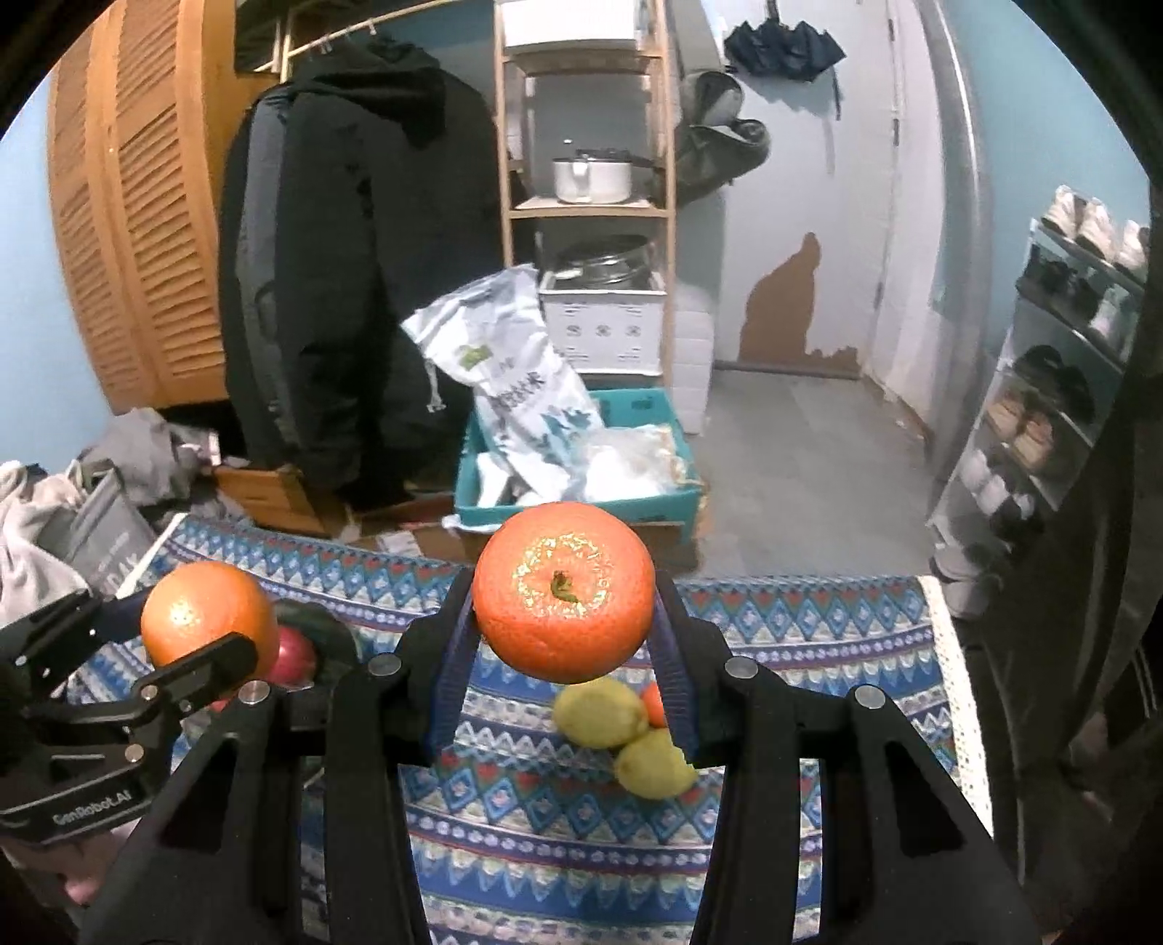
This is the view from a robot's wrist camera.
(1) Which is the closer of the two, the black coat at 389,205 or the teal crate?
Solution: black coat
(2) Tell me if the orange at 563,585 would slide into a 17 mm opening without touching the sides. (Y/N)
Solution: N
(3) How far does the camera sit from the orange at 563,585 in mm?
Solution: 88
